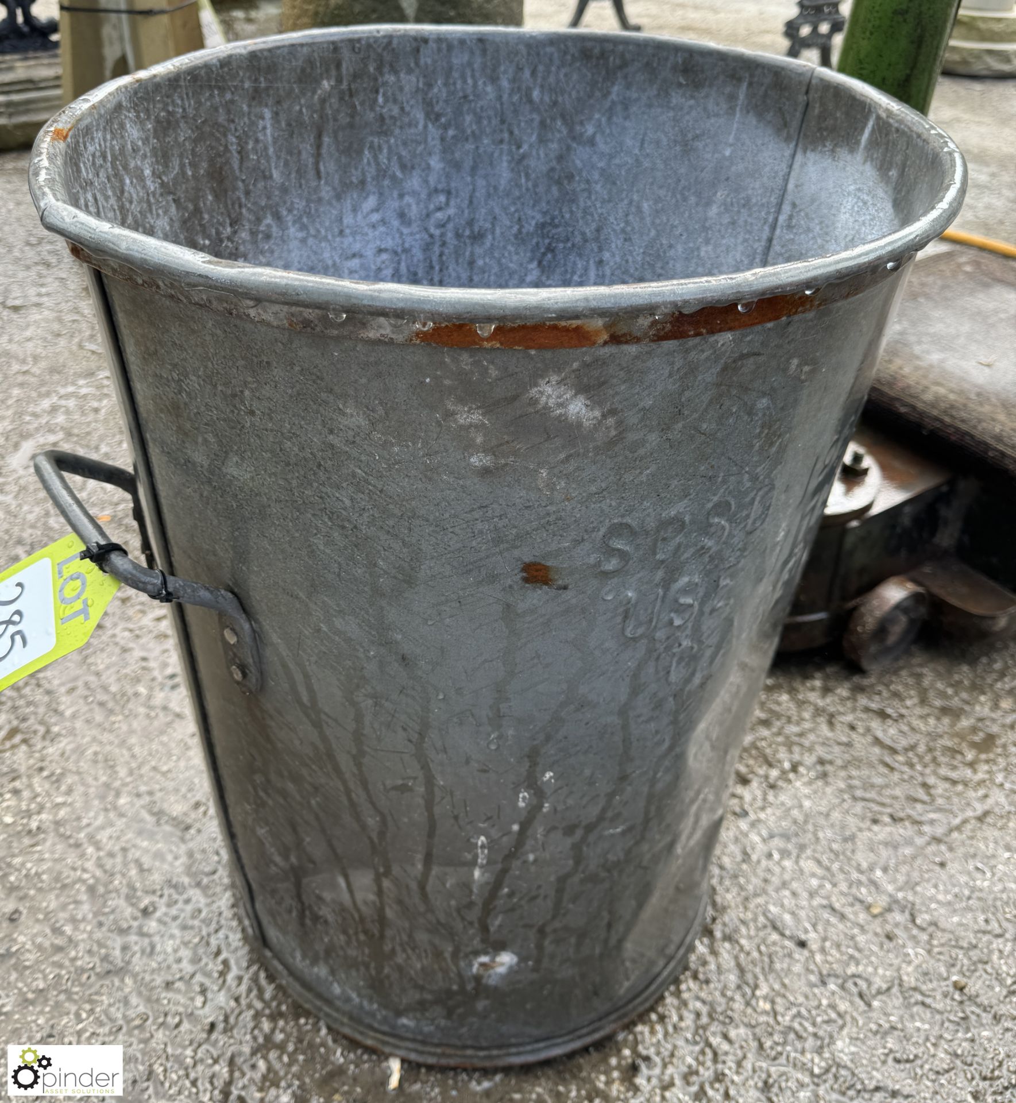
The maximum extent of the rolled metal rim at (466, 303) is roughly three hundred eighty-eight millimetres.
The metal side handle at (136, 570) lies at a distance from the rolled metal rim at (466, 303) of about two hundred forty-nine millimetres.
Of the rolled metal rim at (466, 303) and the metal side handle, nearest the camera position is the rolled metal rim.
